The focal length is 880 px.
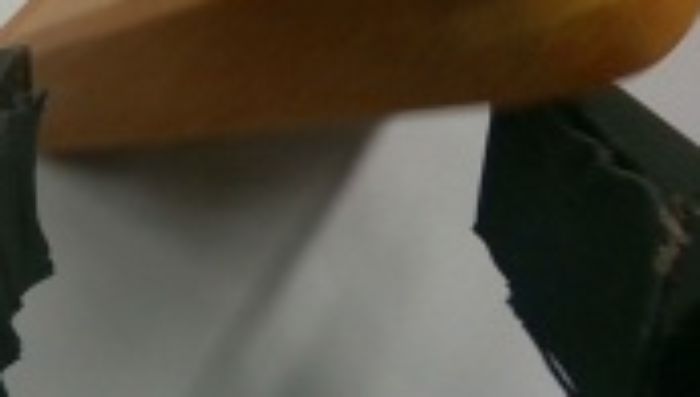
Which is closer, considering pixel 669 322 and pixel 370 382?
pixel 669 322

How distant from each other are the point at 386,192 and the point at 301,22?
2.90 inches

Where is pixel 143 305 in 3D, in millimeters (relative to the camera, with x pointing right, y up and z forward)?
(-35, -18, 149)

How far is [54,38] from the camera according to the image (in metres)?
0.13

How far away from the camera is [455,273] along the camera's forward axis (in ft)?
0.53

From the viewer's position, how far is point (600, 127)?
8.7cm

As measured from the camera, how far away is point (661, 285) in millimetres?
77

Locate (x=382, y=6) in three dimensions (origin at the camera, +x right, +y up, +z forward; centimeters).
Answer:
(0.3, 1.9, 8.9)

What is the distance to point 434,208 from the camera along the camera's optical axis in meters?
0.17

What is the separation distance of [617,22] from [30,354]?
4.19 inches

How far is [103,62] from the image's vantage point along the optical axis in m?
0.12

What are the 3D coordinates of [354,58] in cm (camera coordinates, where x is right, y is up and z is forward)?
(0.0, 1.5, 9.6)

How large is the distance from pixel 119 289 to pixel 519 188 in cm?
8.0

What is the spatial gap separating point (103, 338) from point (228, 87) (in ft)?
0.19

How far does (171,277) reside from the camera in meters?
0.15

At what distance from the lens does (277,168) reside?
165 millimetres

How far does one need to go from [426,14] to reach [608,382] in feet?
0.12

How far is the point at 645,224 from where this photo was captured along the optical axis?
0.257 ft
